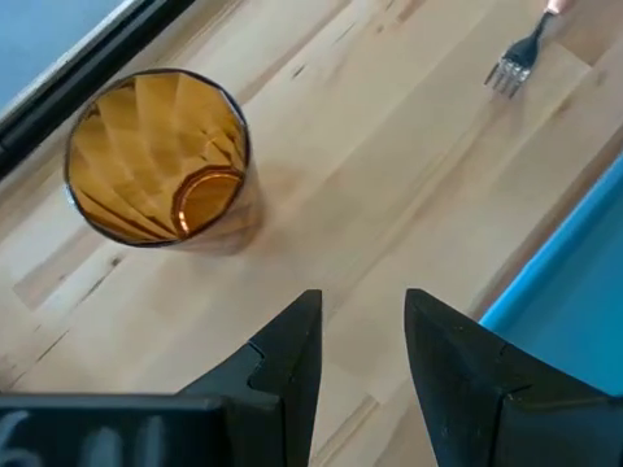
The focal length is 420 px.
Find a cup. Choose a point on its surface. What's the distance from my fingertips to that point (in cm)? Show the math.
Where the fingertips would meet: at (369, 310), depth ≈ 11.0 cm
Cup: at (158, 155), depth ≈ 26.5 cm
Ahead = object depth - fingertip depth = 26.5 - 11.0 = 15.5 cm
Right of the fingertips ≈ -11.8 cm
Down from the fingertips ≈ -7.1 cm
Total distance = sqrt(ahead^2 + right^2 + down^2) = sqrt(15.5^2 + (-11.8)^2 + (-7.1)^2) = 20.7 cm
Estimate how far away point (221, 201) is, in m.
0.312
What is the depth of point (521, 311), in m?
0.287
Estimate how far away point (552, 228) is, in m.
0.303
